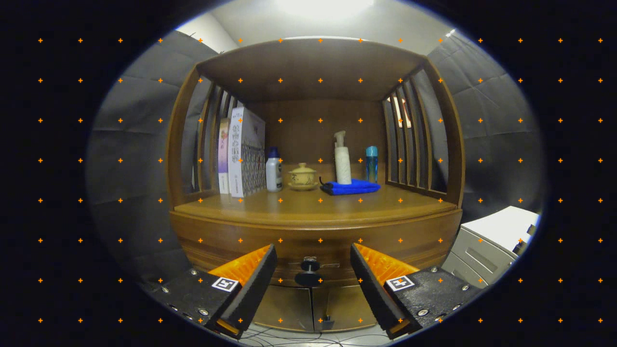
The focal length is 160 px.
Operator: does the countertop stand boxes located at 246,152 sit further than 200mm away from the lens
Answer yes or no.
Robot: yes
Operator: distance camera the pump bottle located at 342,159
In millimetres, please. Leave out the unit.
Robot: 455
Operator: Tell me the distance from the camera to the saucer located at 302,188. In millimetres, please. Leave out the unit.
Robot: 422
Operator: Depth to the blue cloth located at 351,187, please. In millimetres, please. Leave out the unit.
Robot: 378
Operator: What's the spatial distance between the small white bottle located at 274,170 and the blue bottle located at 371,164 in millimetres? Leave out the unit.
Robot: 282
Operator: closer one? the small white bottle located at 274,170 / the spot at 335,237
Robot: spot at 335,237
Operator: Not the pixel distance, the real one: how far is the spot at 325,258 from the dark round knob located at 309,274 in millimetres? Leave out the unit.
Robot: 46
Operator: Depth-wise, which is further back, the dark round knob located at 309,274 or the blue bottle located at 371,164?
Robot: blue bottle
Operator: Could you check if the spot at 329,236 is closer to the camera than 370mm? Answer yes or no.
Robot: yes
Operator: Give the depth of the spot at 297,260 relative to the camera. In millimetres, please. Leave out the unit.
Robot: 194
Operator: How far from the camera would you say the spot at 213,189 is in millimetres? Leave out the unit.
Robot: 353
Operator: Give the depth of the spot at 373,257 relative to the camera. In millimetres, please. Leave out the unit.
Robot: 114
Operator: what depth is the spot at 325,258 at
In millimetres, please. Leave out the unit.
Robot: 193
